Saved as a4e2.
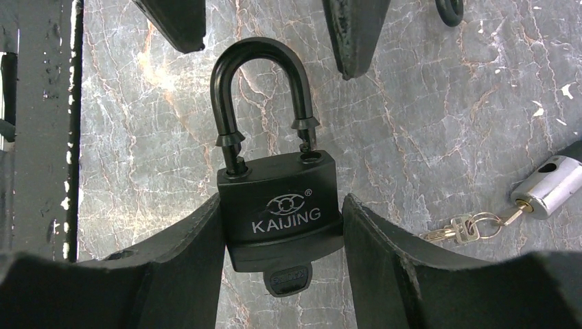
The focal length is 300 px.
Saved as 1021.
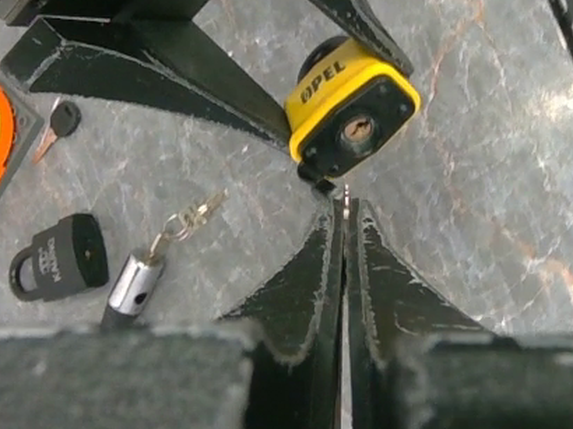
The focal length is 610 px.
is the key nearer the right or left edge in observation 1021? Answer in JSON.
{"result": "left"}
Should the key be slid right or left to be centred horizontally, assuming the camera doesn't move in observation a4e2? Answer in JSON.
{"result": "left"}
